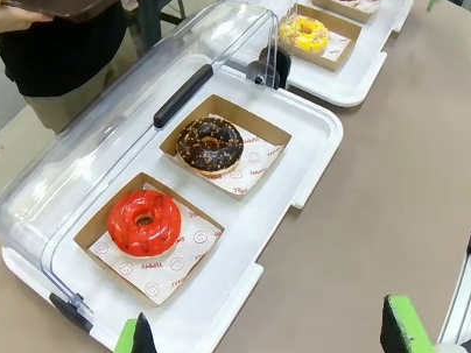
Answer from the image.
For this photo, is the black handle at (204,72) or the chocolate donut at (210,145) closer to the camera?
Going with the black handle.
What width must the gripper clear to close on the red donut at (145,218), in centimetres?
Best guess: 9.0 cm.
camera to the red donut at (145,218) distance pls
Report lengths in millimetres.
Approximately 518 mm.
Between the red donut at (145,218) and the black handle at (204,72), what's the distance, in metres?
Looks like 0.199 m.
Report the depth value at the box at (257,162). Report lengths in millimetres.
Roughly 598 mm.
